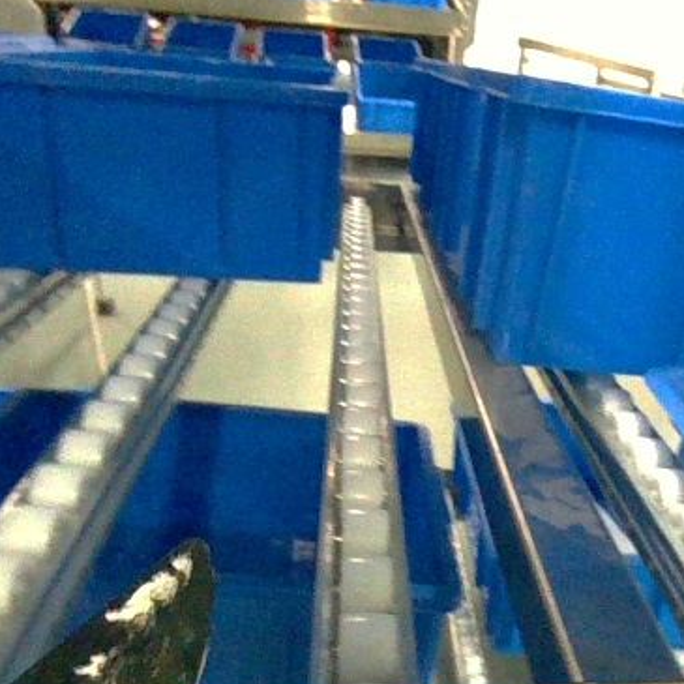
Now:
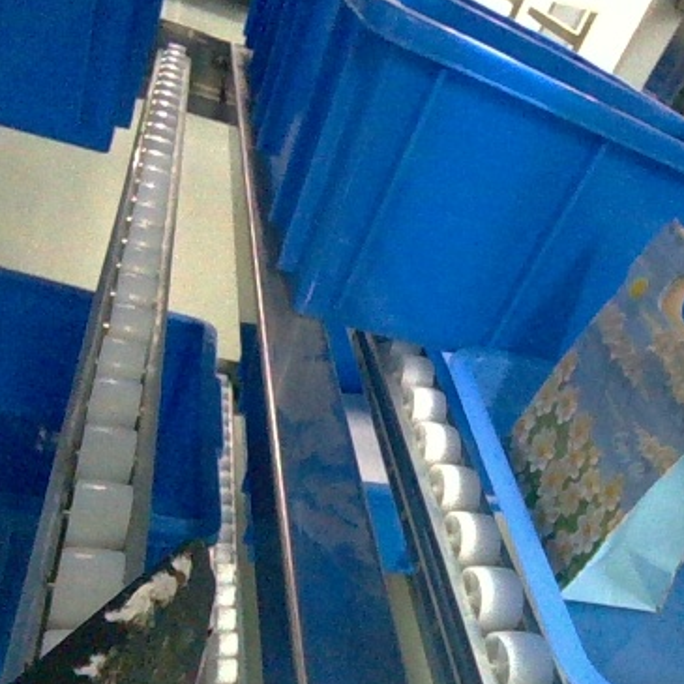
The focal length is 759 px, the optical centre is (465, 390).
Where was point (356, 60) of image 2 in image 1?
[509, 133]
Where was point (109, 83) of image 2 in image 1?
[314, 226]
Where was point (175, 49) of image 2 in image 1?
[356, 201]
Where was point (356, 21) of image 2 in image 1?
[502, 101]
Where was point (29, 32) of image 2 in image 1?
[251, 201]
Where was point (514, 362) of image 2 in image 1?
out of view
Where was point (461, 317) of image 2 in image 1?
[647, 339]
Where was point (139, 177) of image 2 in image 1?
[347, 296]
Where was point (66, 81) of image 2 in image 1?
[282, 232]
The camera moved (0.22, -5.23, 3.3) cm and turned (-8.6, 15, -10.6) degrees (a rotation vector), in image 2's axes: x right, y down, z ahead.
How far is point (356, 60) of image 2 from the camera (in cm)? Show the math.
In image 1: (509, 133)
Lens distortion: small
Corrected for the turn = (509, 133) rotated by (8.6, -15, 10.6) degrees = (367, -11)
Disparity in y = -11 − 60 = -71 px
Pixels from centre = -11 − 390 = -401 px
Depth = (focal length × move down − pixels from centre × move ahead) ÷ disparity = (759 × (-5.23) − (-401) × 3.3) ÷ (-71) = (-3969.57 − (-1323.3)) ÷ (-71) = -2646.27 ÷ (-71) = 37.3 cm
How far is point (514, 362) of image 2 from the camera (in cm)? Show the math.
In image 1: out of view, so can't triangulate
Depth by eye ≈ 48.3 cm
